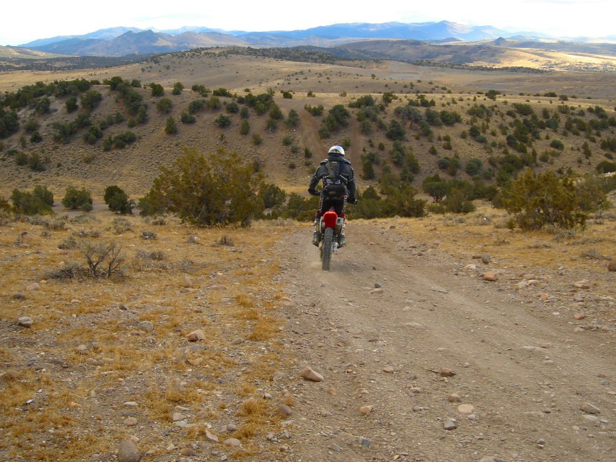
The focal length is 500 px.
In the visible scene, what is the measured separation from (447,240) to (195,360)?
883 cm

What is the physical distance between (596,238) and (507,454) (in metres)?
8.64

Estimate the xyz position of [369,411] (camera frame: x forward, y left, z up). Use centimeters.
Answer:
(441, -55, -160)

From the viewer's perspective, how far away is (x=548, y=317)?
6798 millimetres

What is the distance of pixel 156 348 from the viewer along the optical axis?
562 centimetres

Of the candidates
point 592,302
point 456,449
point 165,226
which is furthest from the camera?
point 165,226

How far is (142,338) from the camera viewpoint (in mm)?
5874

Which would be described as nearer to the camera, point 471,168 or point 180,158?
point 180,158

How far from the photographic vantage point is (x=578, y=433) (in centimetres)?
392

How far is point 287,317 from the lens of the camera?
6.91 metres

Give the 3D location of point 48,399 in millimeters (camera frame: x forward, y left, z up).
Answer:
(4364, 2243, -1457)

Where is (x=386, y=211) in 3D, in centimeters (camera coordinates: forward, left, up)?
(2414, -383, 95)

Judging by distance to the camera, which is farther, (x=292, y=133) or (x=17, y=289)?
(x=292, y=133)

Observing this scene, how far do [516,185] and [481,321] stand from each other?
8.20m

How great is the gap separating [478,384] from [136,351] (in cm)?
360

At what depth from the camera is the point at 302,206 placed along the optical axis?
32651mm

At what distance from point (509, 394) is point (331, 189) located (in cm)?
588

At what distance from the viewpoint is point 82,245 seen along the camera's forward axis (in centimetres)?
902

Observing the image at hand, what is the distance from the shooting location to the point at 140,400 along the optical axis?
448 centimetres

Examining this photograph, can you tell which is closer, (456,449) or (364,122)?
(456,449)

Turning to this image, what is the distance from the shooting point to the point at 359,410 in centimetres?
445

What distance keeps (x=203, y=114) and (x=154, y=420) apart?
198 feet

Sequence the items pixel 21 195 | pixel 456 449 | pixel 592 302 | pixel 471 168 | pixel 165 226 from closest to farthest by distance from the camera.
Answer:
pixel 456 449, pixel 592 302, pixel 165 226, pixel 21 195, pixel 471 168
